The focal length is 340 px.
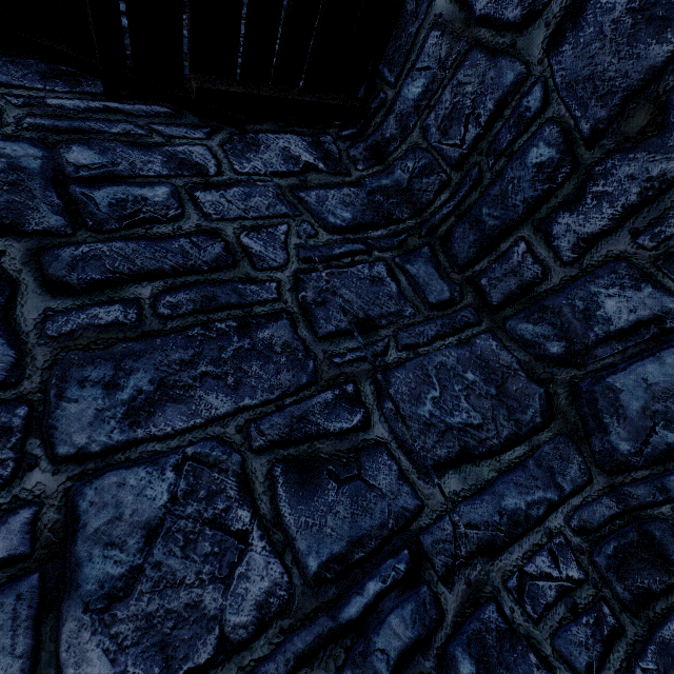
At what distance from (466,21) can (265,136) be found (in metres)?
1.66

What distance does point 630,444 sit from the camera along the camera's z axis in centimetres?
210

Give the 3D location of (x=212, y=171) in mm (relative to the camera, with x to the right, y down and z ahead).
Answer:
(-908, -1207, 2453)

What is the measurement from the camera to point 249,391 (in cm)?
176

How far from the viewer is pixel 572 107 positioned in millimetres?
1952

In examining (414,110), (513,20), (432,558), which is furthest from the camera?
(414,110)

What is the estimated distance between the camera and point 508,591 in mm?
1724

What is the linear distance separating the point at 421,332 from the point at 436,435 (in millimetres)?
731

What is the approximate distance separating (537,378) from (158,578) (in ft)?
8.11

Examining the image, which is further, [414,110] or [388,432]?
[414,110]

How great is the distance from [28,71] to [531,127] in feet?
11.1

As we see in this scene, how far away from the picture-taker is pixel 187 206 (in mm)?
2213

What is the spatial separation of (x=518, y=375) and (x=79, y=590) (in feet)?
8.56

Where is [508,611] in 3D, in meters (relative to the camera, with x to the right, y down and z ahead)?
(0.85, 1.36, 1.67)

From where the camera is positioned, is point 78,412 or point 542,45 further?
point 542,45

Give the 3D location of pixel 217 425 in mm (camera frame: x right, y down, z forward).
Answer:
(-575, 428, 1620)

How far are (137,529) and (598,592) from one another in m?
2.43

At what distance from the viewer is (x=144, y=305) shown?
1.78 meters

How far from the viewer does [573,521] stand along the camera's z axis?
2.07 meters

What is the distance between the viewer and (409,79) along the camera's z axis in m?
2.81

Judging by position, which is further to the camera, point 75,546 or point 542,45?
point 542,45

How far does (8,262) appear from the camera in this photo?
165 centimetres

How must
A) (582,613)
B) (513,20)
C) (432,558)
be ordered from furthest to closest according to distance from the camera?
(513,20), (582,613), (432,558)
